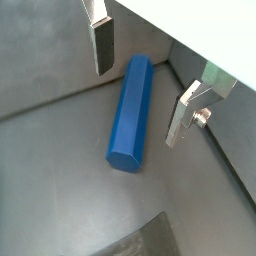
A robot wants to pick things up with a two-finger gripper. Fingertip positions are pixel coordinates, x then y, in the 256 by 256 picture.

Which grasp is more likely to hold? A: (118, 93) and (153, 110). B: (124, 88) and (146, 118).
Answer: A

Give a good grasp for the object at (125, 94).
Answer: [[112, 108], [154, 117]]

